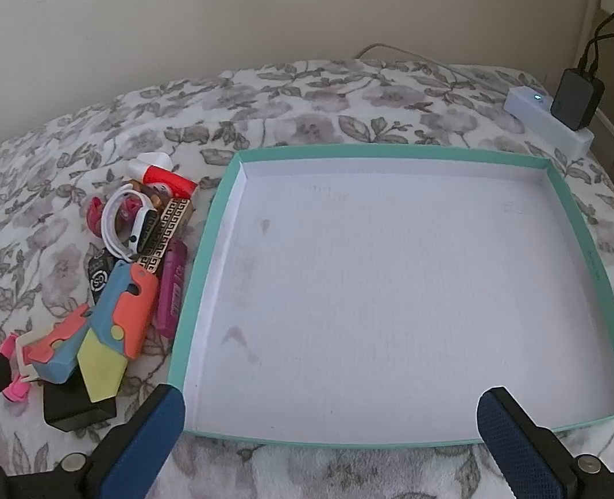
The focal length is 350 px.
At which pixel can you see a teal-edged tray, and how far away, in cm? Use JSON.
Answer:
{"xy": [603, 282], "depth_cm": 19.3}

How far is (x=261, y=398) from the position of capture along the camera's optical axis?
20.2cm

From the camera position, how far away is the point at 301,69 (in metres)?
0.472

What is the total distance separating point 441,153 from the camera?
0.937 feet

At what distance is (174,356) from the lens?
0.638 feet

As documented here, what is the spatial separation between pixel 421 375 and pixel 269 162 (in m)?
0.217

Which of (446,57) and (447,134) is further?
(446,57)

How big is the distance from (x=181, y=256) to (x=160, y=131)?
0.769 ft

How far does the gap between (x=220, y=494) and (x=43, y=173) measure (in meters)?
0.516

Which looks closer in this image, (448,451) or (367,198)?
(448,451)

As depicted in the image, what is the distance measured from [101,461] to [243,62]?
0.590m

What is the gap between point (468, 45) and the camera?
462mm

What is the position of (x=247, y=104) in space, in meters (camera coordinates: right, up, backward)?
(-0.078, 0.187, -0.423)

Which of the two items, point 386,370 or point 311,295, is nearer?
point 386,370

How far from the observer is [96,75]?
530mm

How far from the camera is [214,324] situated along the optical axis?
0.779 feet

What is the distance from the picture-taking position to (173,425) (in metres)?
0.091

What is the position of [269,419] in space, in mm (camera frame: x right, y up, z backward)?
(-23, -101, -193)
